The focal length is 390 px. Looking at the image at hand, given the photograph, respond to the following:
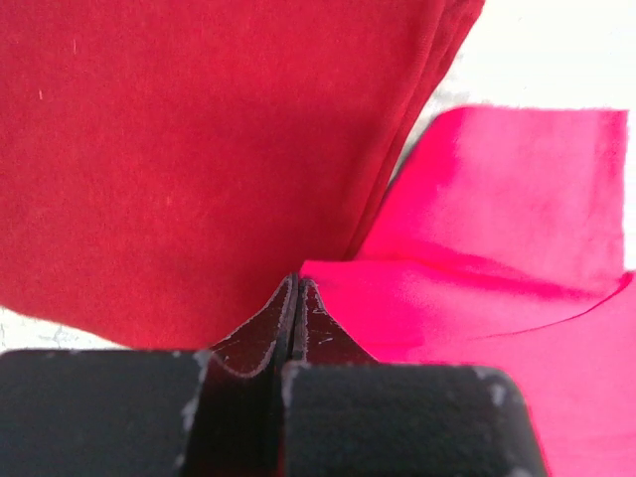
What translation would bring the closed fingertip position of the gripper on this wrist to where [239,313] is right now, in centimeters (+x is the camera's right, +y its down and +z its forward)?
(-2.8, 1.5, 2.5)

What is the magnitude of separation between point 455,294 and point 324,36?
0.439ft

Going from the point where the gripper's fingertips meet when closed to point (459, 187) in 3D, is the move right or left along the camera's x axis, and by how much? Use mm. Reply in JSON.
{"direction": "right", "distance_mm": 76}

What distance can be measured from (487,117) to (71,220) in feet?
0.625

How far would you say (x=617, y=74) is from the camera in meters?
0.202

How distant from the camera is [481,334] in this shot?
20.7 cm

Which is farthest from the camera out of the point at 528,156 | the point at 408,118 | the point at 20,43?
the point at 528,156

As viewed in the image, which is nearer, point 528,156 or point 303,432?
point 303,432

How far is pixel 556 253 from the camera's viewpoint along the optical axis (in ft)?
0.673

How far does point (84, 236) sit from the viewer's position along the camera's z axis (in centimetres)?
15.0

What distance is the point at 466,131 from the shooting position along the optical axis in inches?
7.43

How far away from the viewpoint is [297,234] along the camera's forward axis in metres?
0.172

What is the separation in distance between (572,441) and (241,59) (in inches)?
10.75

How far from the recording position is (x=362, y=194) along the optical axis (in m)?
0.175

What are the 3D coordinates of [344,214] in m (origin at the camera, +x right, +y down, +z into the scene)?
(0.012, -0.012, 0.175)

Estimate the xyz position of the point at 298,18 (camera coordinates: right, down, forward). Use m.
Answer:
(-0.007, -0.087, 0.151)

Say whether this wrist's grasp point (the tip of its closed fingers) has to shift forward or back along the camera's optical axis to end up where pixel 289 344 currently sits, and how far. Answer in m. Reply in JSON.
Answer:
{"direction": "back", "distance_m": 0.063}

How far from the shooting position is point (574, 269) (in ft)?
0.685

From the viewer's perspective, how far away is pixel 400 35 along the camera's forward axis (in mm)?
159

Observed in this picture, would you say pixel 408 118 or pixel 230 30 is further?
pixel 408 118

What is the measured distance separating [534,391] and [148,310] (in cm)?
21.1

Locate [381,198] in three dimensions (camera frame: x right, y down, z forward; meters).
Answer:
(0.030, -0.020, 0.181)

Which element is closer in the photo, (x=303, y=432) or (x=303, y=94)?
(x=303, y=432)

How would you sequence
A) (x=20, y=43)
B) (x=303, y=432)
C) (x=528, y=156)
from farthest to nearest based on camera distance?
(x=528, y=156) → (x=20, y=43) → (x=303, y=432)

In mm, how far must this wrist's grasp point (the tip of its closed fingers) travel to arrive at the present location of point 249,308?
38

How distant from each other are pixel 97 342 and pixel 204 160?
0.104 meters
